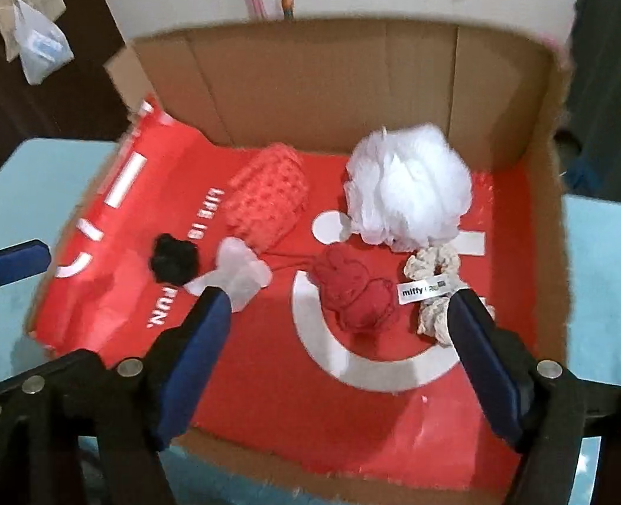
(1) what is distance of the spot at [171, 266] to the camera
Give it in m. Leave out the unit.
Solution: 0.267
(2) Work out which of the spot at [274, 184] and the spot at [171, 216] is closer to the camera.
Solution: spot at [274, 184]
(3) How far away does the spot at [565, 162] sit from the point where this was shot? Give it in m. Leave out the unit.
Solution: 0.950
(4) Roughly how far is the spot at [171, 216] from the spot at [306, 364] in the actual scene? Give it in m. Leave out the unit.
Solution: 0.184
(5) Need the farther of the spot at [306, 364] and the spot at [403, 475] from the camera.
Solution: spot at [306, 364]
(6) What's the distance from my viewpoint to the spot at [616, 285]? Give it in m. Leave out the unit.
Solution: 0.215
